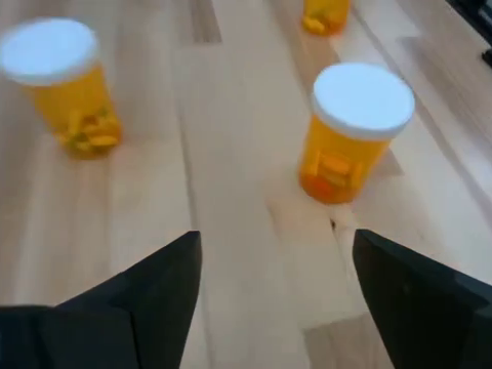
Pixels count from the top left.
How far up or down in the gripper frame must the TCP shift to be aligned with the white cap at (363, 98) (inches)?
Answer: 1.7 inches up
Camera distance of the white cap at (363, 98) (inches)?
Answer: 5.9 inches
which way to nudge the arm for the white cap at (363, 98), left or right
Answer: right
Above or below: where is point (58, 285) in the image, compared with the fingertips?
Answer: below
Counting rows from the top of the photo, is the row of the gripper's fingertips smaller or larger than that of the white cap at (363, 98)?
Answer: larger
